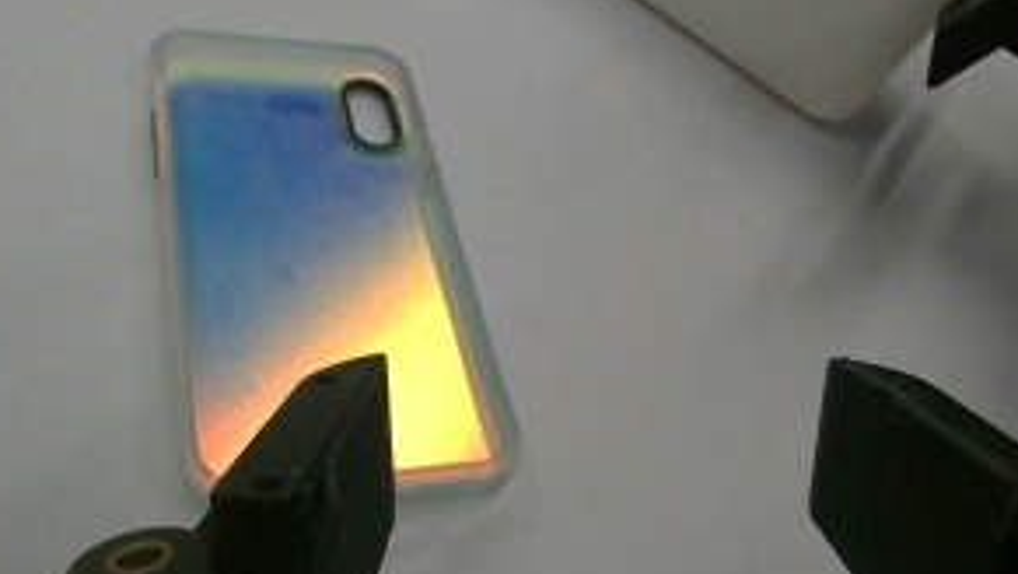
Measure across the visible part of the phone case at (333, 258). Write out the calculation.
Physical size ≈ 7.5 cm
Opposite edges: (172, 276), (457, 245)
Size in the image = sqrt((457 - 172)^2 + (276 - 245)^2) = 287 px
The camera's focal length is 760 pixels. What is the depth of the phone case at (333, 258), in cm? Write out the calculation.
Distance = focal length * physical size / size in the image = 760 * 7.5 / 287 = 19.9 cm
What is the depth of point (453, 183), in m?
0.232
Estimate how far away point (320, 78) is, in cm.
23.7
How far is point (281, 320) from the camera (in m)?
0.187
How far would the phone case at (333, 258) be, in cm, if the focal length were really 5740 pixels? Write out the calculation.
Distance = focal length * physical size / size in the image = 5740 * 7.5 / 287 = 150.0 cm
